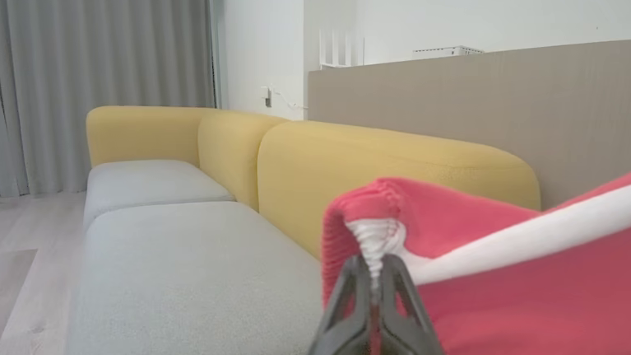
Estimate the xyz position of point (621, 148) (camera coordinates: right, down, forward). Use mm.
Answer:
(575, -60, 695)

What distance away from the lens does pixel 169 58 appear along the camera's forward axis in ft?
11.908

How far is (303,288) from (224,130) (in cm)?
142.8

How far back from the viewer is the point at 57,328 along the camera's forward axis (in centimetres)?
138.1

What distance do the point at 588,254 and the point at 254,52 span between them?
8.777 ft

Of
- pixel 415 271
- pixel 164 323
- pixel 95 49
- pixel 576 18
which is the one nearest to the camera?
pixel 415 271

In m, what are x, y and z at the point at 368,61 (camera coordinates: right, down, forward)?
(0.260, -0.548, 1.986)

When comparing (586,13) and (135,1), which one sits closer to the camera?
(586,13)

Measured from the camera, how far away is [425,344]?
0.071 meters

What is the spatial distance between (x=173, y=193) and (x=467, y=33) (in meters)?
1.308

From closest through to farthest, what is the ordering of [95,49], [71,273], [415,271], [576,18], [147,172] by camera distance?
1. [415,271]
2. [576,18]
3. [71,273]
4. [147,172]
5. [95,49]

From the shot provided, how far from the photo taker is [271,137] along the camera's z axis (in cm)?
157.6

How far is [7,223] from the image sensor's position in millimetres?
2587

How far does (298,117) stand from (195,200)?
68.4cm

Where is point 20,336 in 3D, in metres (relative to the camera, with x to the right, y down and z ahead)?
(-0.944, 0.511, 1.338)

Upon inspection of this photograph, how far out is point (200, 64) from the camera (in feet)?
12.234

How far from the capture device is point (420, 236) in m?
0.112

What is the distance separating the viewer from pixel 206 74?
148.02 inches

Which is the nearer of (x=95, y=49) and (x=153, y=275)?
(x=153, y=275)

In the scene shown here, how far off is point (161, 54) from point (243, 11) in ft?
3.754

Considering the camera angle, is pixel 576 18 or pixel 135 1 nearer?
pixel 576 18

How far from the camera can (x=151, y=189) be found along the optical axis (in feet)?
6.137

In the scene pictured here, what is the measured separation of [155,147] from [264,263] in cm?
206.1
